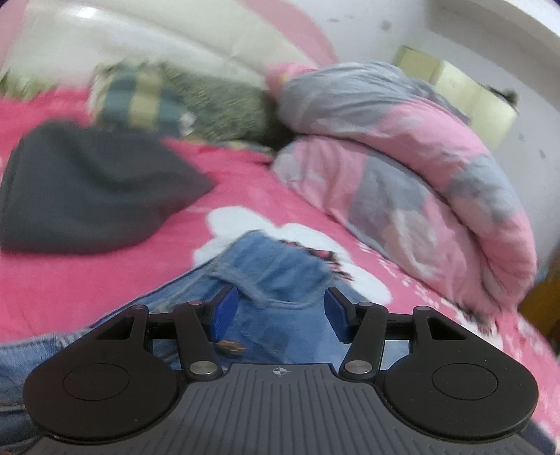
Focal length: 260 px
[request] Judging from the image, how far is the spot at pixel x=374, y=28 from the dark grey garment at x=91, y=189? Reply in plain English.
[reply] Measured in 3D, the distance from the spot at pixel x=374, y=28 to the dark grey garment at x=91, y=189 is 173.9 cm.
[request] what is distance of the dark grey garment at x=91, y=189 to the camera
Reply in plain English.
[reply] The picture puts the dark grey garment at x=91, y=189 at a depth of 17.3 cm.
[request] In three-dimensional space, how far apart are the pink flowered bed sheet at x=104, y=280 and the pale headboard at x=139, y=31? Reply in plain English.
[reply] The Euclidean distance from the pink flowered bed sheet at x=104, y=280 to the pale headboard at x=139, y=31 measures 60.2 cm.
